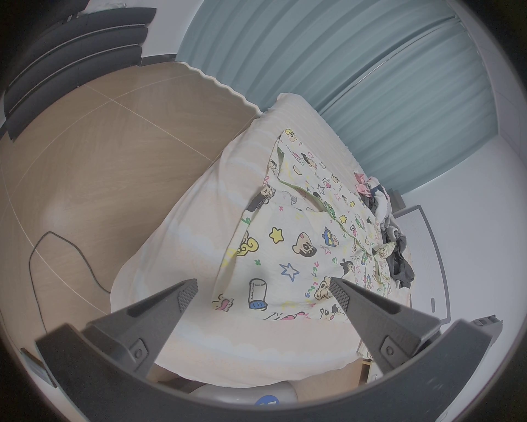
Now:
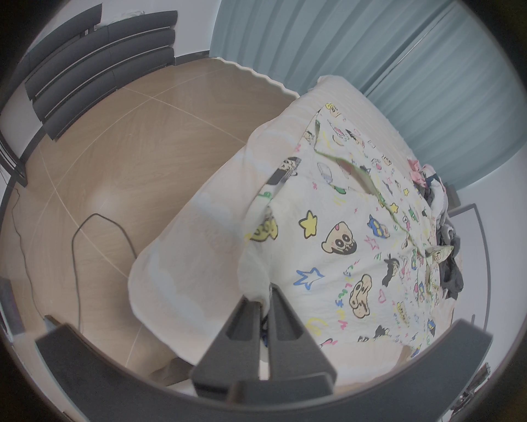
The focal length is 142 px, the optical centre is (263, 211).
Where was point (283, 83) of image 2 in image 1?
[245, 95]
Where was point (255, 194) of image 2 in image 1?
[231, 225]
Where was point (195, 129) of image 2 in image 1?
[154, 139]
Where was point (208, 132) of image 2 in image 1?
[167, 142]
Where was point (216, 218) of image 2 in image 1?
[200, 249]
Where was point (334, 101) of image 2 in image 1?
[292, 125]
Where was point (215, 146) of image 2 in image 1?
[174, 158]
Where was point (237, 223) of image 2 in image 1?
[220, 252]
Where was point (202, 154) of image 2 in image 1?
[160, 166]
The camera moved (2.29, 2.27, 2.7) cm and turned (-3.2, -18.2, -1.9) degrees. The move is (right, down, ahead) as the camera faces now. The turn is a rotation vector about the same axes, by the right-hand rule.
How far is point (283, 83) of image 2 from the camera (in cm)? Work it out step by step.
Same point in image 1: (245, 95)
Lens distortion: too large to triangulate
Estimated depth ≈ 112.9 cm
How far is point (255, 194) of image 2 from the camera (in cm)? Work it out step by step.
Same point in image 1: (231, 225)
Lens distortion: small
Corrected for the turn = (231, 225) rotated by (3.2, 18.2, 1.9) degrees = (276, 216)
Parallax in y = 216 - 194 = 22 px
Pixels from centre = 216 - 211 = 5 px
Depth = (focal length * move down - pixels from centre * move ahead) / parallax = (142 * 2.27 - 5 * 2.7) / 22 = (322.34 - 13.5) / 22 = 308.84 / 22 = 14.0 cm
